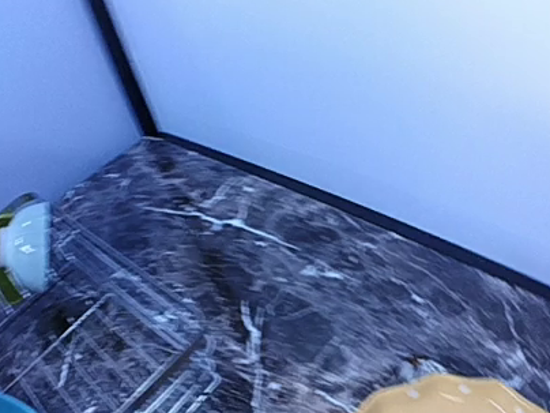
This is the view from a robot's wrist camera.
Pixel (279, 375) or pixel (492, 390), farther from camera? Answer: pixel (279, 375)
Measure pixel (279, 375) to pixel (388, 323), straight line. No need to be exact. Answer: 11 cm
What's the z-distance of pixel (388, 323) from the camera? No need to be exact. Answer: 43 cm
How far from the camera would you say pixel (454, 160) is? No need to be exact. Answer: 44 cm
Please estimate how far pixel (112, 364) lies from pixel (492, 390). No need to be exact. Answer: 38 cm
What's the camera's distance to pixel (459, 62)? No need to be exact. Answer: 37 cm
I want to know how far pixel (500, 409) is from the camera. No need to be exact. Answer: 30 cm
